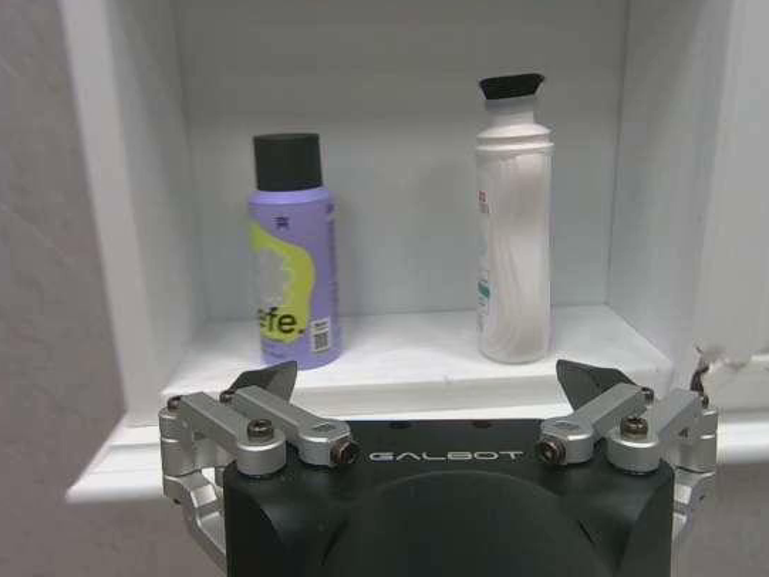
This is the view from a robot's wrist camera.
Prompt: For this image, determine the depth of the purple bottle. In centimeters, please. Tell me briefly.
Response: Approximately 26.9 centimetres.

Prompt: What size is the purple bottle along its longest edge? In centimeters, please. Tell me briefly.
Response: around 11.9 centimetres

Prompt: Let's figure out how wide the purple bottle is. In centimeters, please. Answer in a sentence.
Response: I'd estimate 3.9 centimetres.

